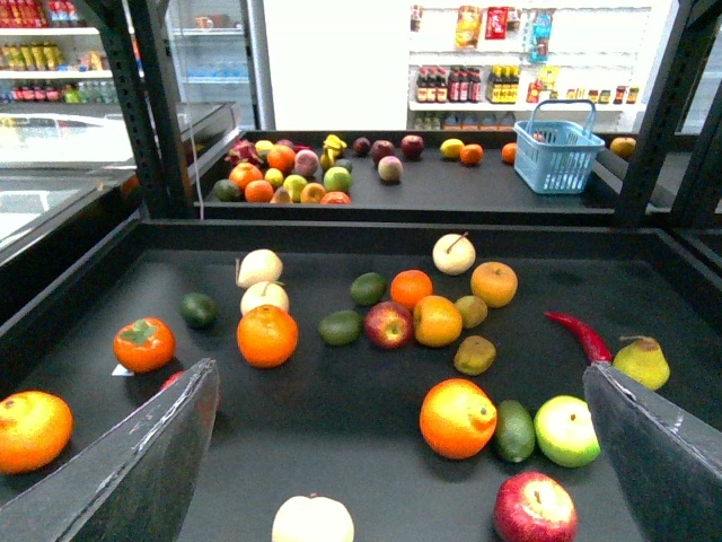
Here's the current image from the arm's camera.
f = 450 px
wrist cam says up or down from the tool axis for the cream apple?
Down

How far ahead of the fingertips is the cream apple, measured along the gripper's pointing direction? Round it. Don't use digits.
Nineteen centimetres

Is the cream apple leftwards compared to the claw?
Yes

